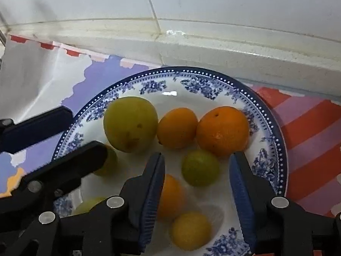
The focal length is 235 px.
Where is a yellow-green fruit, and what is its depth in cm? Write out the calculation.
Location: (131, 123)
Edges: (130, 96), (130, 153)
Size in pixels = 153 - 96 = 57 px
Physical size ≈ 4.7 cm
Depth = focal length × physical size / size in pixels = 235 × 4.7 / 57 = 19.4 cm
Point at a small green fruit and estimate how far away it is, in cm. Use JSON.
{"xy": [200, 168], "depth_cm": 16.1}
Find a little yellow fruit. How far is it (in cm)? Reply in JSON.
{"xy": [191, 230], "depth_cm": 13.4}
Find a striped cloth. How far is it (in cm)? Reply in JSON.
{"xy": [319, 137], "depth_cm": 18.1}
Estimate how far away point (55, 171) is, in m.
0.10
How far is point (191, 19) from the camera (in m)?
0.22
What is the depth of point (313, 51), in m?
0.19
